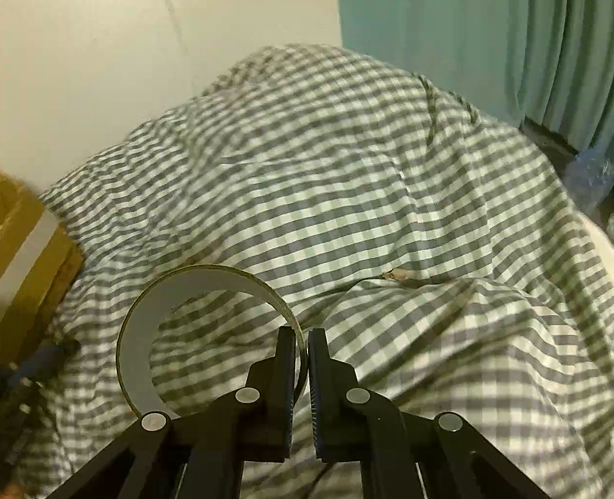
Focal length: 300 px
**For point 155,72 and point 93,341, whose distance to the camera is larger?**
Point 155,72

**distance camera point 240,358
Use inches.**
10.0 inches

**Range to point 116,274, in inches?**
13.3 inches

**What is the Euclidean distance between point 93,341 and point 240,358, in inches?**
8.0 inches

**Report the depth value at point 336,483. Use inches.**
6.2 inches

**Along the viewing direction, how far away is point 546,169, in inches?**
10.5 inches

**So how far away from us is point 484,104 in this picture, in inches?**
41.7 inches

